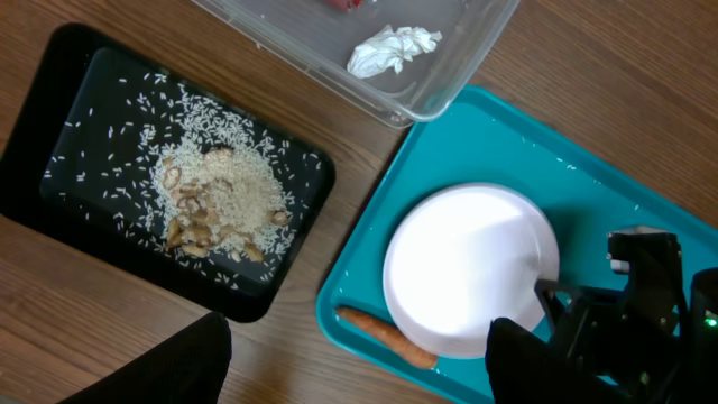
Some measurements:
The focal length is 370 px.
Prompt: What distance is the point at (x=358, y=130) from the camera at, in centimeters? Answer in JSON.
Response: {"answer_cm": 36.7}

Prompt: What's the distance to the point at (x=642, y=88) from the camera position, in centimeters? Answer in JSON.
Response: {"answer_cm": 37.7}

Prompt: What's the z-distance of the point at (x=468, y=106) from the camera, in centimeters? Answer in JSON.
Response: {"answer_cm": 36.7}

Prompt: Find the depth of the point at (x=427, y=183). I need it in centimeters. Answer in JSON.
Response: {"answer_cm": 37.7}

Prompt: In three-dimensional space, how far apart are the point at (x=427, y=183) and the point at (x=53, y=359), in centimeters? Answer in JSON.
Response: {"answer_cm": 44.1}

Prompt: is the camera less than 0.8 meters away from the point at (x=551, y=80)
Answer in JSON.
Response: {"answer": true}

